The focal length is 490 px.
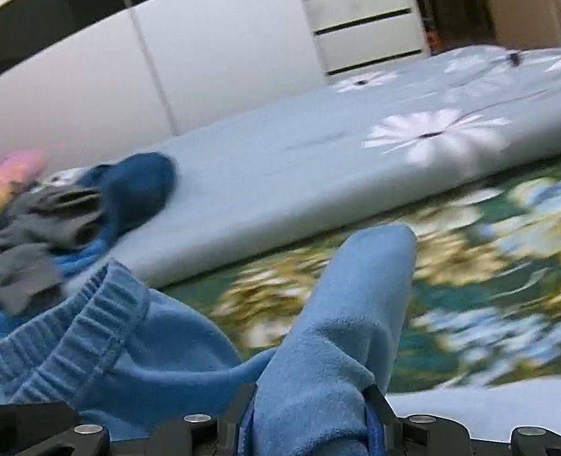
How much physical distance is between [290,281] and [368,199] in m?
0.149

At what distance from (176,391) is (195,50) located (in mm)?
1872

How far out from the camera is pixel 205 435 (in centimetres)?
9.5

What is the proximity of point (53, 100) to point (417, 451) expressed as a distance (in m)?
2.181

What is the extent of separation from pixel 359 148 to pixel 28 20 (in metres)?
1.791

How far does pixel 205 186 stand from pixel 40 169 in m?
1.253

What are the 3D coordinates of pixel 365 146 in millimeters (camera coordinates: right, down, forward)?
(123, -121, 721)

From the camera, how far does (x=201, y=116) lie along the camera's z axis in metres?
1.969

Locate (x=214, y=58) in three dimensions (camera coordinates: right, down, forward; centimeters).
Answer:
(-26.4, -67.4, 188.3)

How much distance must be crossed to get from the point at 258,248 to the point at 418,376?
12.62 inches

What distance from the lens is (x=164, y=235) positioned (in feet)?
2.302

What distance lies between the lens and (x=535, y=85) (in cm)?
70.2

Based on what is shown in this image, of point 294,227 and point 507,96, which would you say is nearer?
point 294,227

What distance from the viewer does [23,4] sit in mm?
1774

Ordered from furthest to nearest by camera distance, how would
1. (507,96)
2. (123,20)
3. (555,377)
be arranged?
1. (123,20)
2. (507,96)
3. (555,377)

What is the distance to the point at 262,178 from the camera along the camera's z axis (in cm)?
76.5

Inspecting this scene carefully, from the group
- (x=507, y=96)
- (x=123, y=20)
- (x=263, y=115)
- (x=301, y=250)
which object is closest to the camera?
(x=301, y=250)

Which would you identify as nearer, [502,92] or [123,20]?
[502,92]

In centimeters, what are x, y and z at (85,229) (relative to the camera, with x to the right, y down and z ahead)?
(-29.7, -0.3, 71.9)

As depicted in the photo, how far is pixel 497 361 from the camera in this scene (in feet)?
1.067

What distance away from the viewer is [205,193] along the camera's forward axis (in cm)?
81.1

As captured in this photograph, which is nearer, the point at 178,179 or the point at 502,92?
the point at 502,92

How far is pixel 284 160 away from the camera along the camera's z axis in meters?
0.807
